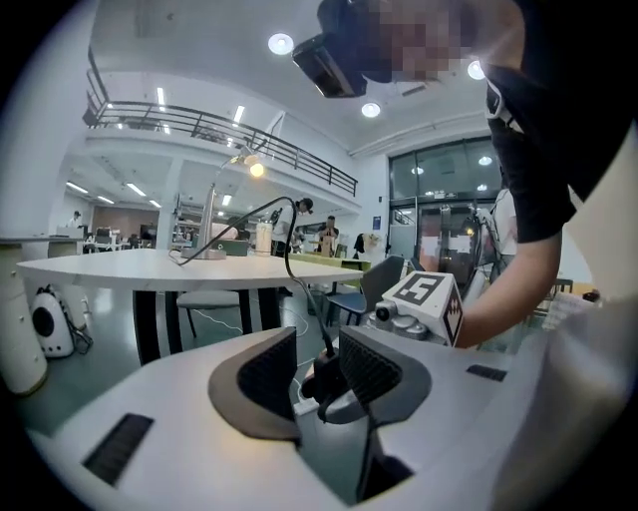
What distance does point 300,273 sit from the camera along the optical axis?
0.950 ft

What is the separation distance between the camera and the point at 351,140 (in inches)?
194.63

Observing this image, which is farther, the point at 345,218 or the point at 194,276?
the point at 345,218

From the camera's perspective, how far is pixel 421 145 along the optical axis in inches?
141.48

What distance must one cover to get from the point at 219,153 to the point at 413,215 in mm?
5175

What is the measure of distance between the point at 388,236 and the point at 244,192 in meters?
4.607

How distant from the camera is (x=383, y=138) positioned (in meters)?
4.001

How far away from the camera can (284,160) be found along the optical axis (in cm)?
355.3

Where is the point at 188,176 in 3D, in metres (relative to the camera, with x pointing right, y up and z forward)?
(-3.011, 1.837, 2.632)

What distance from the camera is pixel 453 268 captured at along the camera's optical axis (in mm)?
3228

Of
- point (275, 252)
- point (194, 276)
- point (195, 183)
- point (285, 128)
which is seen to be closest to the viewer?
point (194, 276)

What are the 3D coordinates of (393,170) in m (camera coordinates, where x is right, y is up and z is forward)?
(2.600, 2.963, 4.553)

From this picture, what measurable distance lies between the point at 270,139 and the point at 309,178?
1.503 m

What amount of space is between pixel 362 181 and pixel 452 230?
11.320 feet

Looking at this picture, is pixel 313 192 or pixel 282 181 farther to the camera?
pixel 313 192

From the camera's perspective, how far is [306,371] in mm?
855

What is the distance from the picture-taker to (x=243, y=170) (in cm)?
275.0

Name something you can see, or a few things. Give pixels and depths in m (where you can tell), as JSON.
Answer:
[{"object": "desk", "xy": [150, 269]}, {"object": "lamp", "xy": [256, 170], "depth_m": 0.514}]
